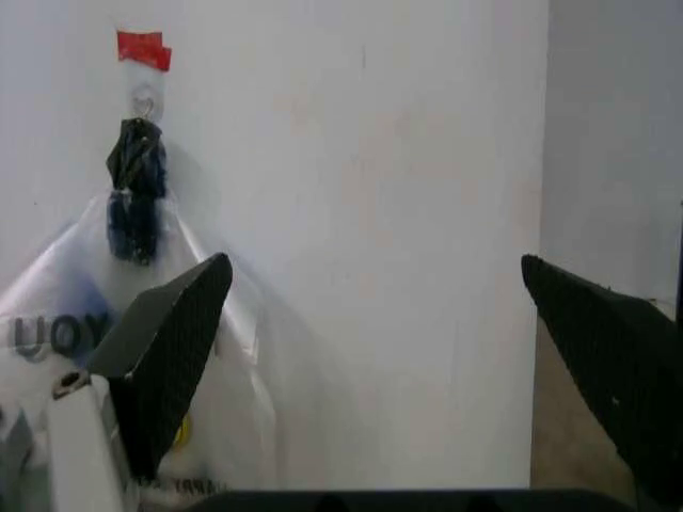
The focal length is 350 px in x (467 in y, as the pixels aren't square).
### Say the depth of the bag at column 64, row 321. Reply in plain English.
The bag at column 64, row 321 appears at a camera distance of 36.3 cm.

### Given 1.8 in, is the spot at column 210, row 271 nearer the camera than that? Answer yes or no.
no

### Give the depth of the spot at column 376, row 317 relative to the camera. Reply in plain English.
The camera is separated from the spot at column 376, row 317 by 45.0 cm.

